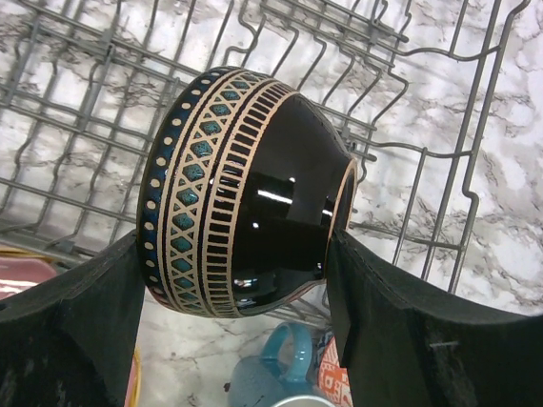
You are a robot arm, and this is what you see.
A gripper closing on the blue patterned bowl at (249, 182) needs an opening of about 0.074 m.
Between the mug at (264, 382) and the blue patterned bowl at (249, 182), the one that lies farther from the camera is the mug.
